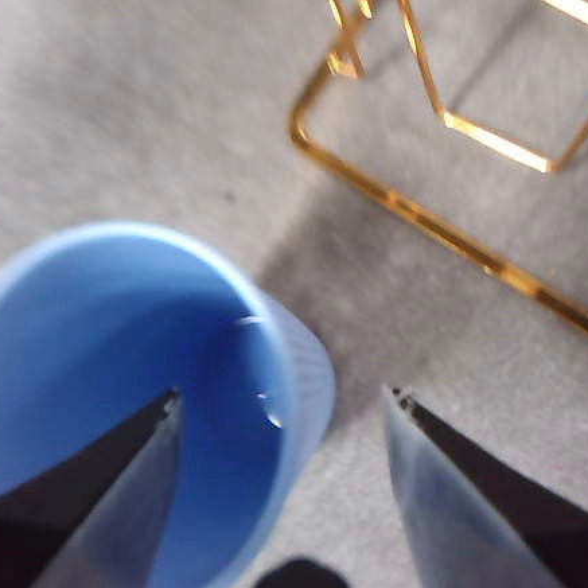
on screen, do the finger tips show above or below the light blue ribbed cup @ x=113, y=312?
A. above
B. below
B
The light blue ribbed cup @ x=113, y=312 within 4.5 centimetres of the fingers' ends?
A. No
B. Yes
A
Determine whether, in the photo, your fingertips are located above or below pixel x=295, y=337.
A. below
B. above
A
